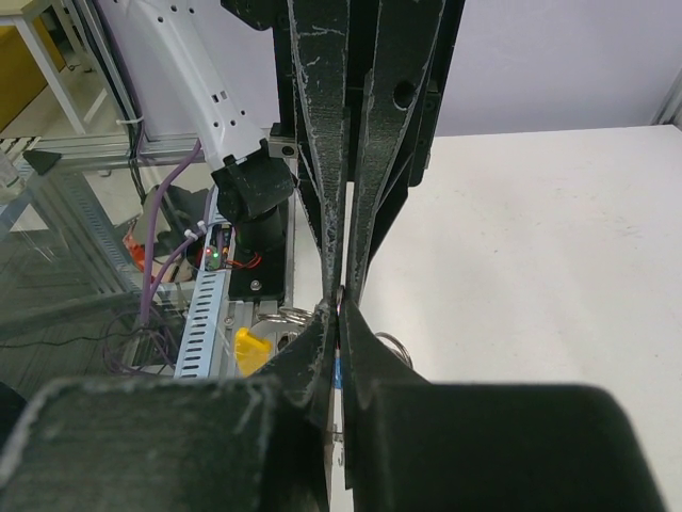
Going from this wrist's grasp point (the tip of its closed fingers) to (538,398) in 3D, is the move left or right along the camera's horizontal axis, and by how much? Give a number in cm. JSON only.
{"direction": "right", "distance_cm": 1.7}

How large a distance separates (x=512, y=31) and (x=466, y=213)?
334 millimetres

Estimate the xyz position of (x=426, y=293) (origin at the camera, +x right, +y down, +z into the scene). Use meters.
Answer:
(0.104, 0.043, 0.512)

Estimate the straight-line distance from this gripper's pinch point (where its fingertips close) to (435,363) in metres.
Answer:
0.330

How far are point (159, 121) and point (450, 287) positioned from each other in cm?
60.2

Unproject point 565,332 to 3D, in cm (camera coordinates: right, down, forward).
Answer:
(25.4, 8.4, 47.0)

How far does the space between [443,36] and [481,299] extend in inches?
15.35

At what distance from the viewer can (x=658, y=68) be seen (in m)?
0.740

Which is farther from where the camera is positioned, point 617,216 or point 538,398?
point 617,216

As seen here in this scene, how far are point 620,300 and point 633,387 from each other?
118mm

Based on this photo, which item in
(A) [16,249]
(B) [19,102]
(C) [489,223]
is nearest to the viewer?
(C) [489,223]

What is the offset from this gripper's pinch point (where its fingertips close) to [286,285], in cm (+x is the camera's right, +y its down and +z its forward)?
(-7.0, 1.6, 37.8)

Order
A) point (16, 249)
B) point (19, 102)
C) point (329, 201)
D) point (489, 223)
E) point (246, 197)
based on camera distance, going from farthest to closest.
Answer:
point (19, 102)
point (16, 249)
point (489, 223)
point (246, 197)
point (329, 201)

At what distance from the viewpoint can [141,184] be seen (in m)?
0.769

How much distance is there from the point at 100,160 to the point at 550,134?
821 millimetres

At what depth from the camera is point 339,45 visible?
0.139m

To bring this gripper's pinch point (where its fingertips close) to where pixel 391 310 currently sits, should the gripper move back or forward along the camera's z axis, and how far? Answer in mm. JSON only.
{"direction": "forward", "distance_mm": 348}

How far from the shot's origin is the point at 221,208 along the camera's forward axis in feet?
1.636

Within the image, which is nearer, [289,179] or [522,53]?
[289,179]

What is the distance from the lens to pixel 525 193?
63.8 cm

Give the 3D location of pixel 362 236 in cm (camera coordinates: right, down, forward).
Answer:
(0.7, -0.8, 14.9)

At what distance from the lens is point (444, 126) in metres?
0.804

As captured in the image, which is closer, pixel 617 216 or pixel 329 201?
pixel 329 201

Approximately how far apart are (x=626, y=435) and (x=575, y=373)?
1.554 ft

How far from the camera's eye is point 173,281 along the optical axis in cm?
56.3

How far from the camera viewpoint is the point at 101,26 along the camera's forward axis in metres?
0.623

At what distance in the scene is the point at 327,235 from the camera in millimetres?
151
